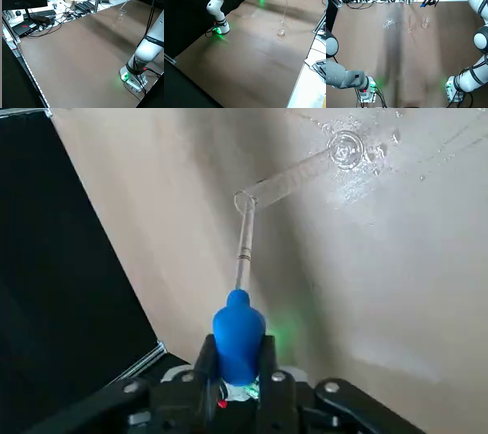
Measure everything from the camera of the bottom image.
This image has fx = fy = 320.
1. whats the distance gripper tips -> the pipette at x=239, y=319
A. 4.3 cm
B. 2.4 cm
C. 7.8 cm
B
